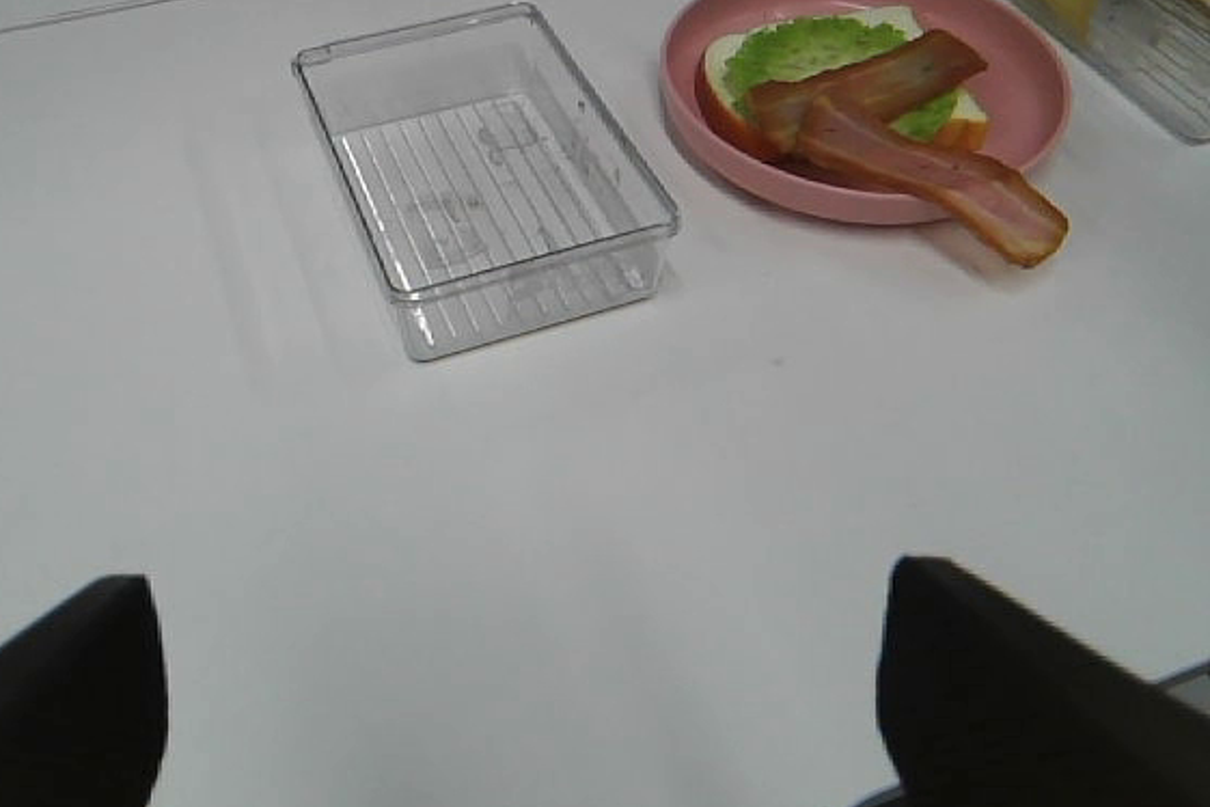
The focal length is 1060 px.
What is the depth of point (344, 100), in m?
0.57
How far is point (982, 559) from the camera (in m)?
0.41
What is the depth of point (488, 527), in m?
0.41
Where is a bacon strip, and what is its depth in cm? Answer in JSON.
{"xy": [844, 139], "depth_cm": 51.3}
